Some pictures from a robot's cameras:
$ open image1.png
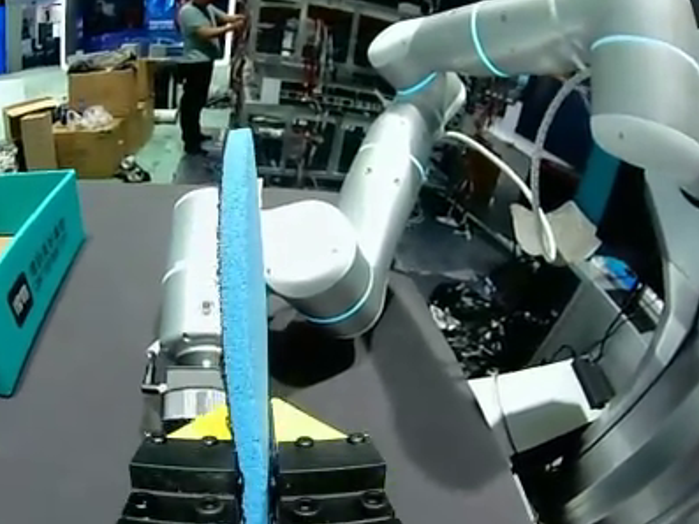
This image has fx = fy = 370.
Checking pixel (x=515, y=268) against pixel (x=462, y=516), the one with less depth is pixel (x=462, y=516).
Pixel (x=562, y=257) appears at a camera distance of 5.9 ft.
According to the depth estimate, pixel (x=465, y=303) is 5.9 ft from the camera.
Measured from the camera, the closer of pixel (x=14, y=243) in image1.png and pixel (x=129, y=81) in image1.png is pixel (x=14, y=243) in image1.png.
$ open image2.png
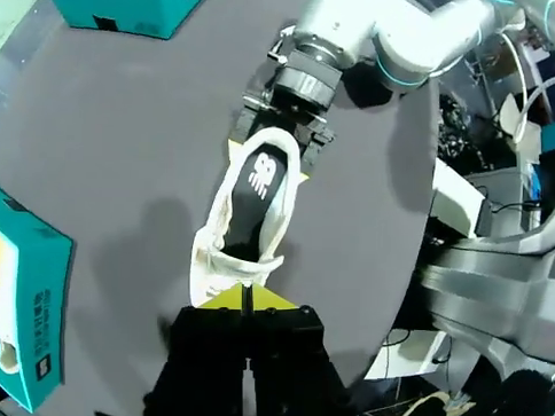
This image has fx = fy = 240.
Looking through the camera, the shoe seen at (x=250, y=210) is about 1.1 ft away.
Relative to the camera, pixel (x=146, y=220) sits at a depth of 1.1 ft.
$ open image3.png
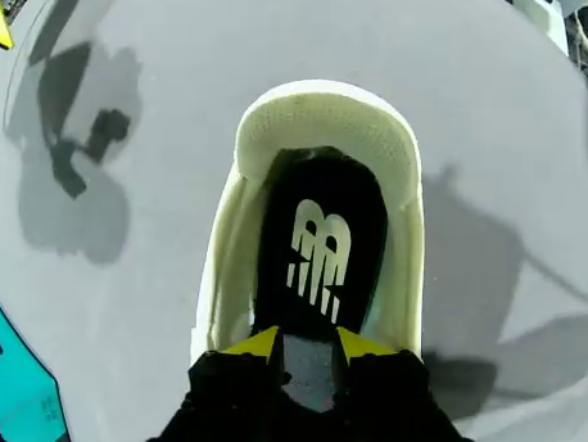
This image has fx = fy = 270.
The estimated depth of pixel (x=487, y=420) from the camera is 0.5 ft.
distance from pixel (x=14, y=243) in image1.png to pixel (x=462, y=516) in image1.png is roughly 2.0 ft
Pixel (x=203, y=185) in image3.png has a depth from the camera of 0.6 ft.
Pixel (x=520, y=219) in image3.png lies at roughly 0.5 ft from the camera.
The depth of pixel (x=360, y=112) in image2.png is 1.4 ft.
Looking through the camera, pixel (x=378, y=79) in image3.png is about 0.5 ft away.
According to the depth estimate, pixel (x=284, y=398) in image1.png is 1.4 ft from the camera.
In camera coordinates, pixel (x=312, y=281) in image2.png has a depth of 1.3 ft.
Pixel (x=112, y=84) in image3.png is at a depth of 0.6 ft.
